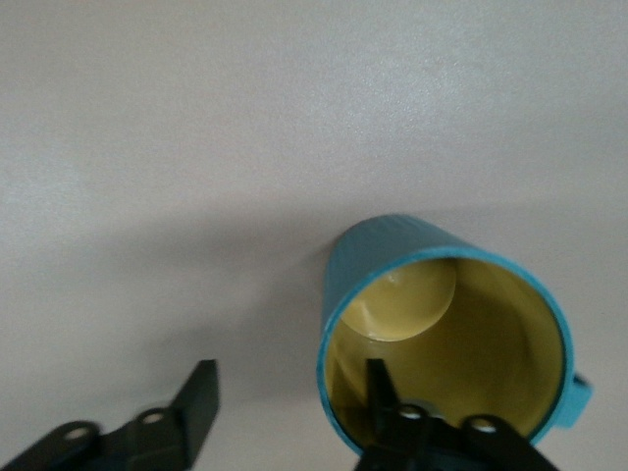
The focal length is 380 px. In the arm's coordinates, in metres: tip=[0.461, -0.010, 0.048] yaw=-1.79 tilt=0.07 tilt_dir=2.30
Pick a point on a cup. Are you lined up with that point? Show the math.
Cup: pixel (446, 324)
Spot straight below the gripper: (300, 325)
Offset right in the picture ≈ 0.077 m
Offset up in the picture ≈ 0.009 m
Picture right, in the arm's axes = (cos(yaw), sin(yaw)) = (cos(-1.79), sin(-1.79)) = (-0.217, -0.976)
Picture up, in the arm's axes = (-sin(yaw), cos(yaw)) = (0.976, -0.217)
Move = offset right × picture right + offset up × picture up = 0.077 × (-0.217, -0.976) + 0.009 × (0.976, -0.217) = (-0.008, -0.077) m
New position = tip + move = (0.461, -0.010) + (-0.008, -0.077) = (0.453, -0.087) m
Distance to move = √((-0.008)² + (-0.077)²) = 0.077 m
Lined up (within 0.02 m)? 0.077 ≥ 0.02, so no
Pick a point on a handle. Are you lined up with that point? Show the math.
Handle: pixel (578, 392)
Spot straight below the gripper: (300, 325)
Offset right in the picture ≈ 0.146 m
Offset up in the picture ≈ -0.028 m
Picture right, in the arm's axes = (cos(yaw), sin(yaw)) = (cos(-1.79), sin(-1.79)) = (-0.217, -0.976)
Picture up, in the arm's axes = (-sin(yaw), cos(yaw)) = (0.976, -0.217)
Move = offset right × picture right + offset up × picture up = 0.146 × (-0.217, -0.976) + (-0.028) × (0.976, -0.217) = (-0.059, -0.136) m
New position = tip + move = (0.461, -0.010) + (-0.059, -0.136) = (0.402, -0.146) m
Distance to move = √((-0.059)² + (-0.136)²) = 0.148 m
Lined up (within 0.02 m)? 0.148 ≥ 0.02, so no
